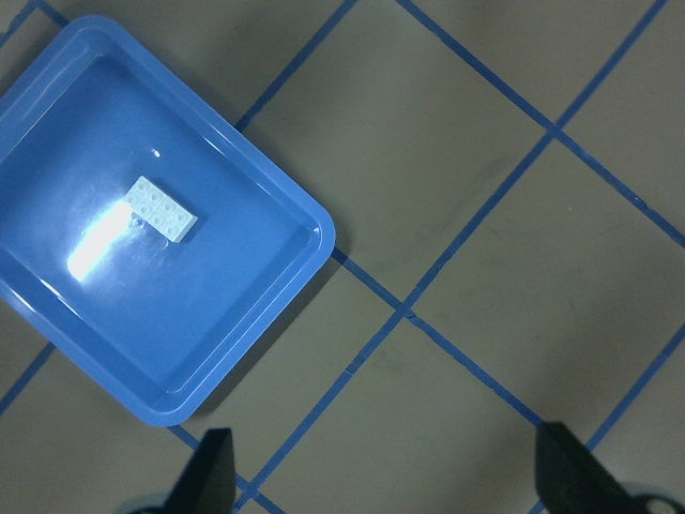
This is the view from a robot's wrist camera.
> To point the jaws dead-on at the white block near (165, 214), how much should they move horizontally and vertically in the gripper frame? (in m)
0.186 left, then 0.063 up
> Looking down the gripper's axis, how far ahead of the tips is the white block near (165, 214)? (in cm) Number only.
32.8
